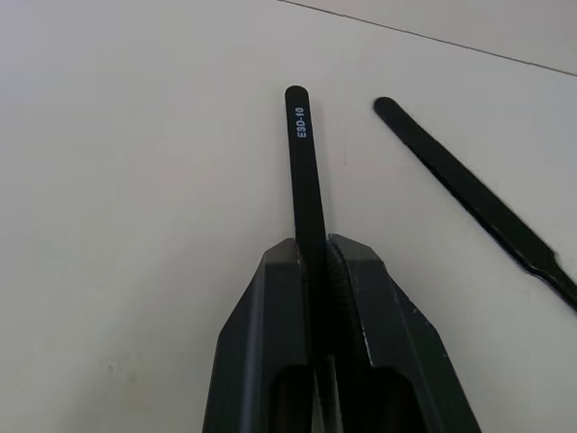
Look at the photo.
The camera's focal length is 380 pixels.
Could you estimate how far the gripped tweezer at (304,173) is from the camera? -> 11 cm.
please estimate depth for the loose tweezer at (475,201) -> 11 cm.
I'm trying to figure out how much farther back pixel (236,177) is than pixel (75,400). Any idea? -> 3 cm.
